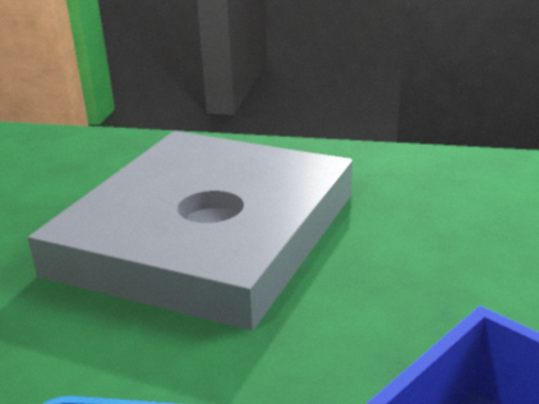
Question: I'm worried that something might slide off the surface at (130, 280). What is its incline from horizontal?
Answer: ~90 degrees

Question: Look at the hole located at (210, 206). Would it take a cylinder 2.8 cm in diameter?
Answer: Yes

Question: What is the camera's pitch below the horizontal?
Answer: ~29 degrees

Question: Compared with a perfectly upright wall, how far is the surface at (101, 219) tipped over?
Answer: ~90 degrees

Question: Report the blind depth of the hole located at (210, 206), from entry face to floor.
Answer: ~1.5 cm

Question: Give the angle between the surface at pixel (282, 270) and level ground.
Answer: ~90 degrees

